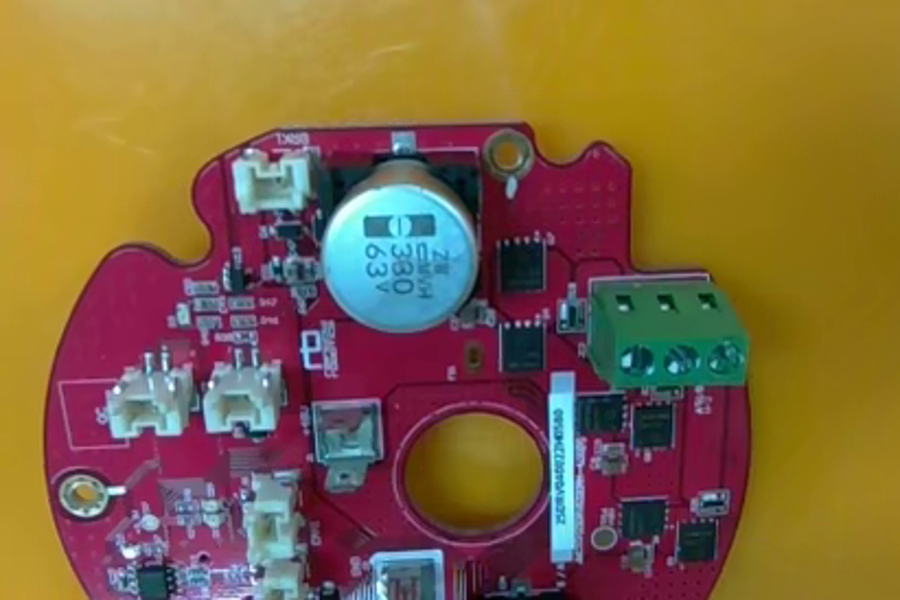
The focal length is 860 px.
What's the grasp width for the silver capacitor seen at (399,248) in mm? 16
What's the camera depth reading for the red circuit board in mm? 111
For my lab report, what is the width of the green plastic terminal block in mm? 18
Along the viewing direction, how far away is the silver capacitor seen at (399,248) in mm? 87
